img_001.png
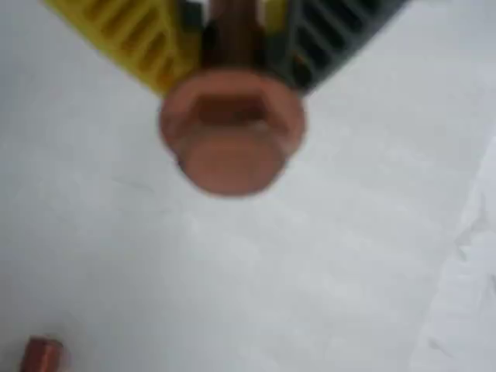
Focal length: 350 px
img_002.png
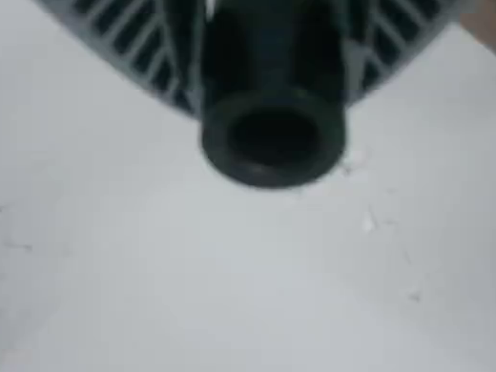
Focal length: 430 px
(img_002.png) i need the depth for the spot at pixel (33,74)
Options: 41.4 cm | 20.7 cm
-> 20.7 cm
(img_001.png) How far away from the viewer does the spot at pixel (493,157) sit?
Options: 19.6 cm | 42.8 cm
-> 19.6 cm
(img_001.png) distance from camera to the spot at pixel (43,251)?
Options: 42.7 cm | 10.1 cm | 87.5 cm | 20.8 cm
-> 20.8 cm
